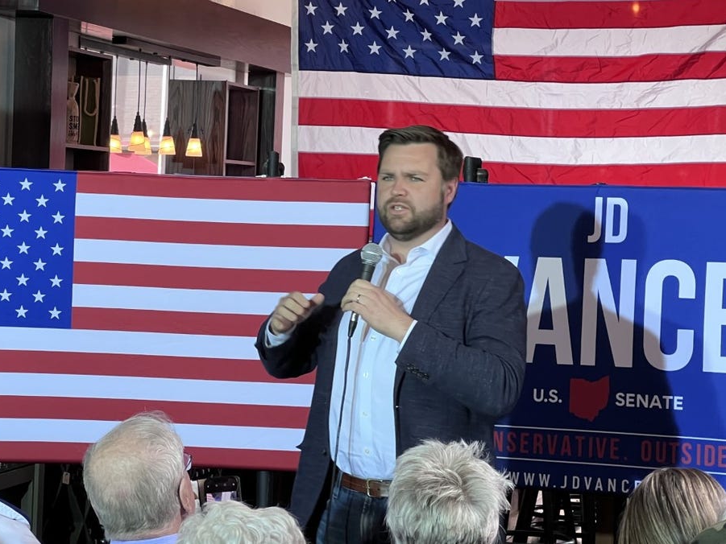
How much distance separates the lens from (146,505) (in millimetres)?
2268

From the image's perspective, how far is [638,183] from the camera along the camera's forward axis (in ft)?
18.3

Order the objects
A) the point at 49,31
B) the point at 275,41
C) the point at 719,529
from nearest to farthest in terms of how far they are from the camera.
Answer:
the point at 719,529 → the point at 49,31 → the point at 275,41

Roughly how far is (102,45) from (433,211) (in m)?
7.57

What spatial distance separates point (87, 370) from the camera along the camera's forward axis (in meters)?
4.06

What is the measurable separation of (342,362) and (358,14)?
338cm

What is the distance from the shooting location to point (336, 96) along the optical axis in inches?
225

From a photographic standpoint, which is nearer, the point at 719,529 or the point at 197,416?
the point at 719,529

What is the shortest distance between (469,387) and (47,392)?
78.9 inches

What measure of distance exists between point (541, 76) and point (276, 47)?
6319 mm

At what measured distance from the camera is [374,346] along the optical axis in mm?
2801

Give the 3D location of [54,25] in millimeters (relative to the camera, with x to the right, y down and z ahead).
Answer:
(-2179, -1744, 8185)

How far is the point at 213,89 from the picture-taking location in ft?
37.3

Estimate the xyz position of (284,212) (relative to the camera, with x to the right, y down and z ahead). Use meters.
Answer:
(-0.28, -0.21, 4.06)

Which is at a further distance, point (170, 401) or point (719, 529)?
point (170, 401)

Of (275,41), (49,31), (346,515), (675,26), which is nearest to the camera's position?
(346,515)

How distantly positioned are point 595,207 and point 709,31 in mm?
2142

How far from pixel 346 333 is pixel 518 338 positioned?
43cm

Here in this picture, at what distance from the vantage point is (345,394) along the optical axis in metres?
2.81

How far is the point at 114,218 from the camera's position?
4.08 m

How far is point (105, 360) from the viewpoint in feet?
13.4

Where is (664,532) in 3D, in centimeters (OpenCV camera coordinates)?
(56, 48, 214)
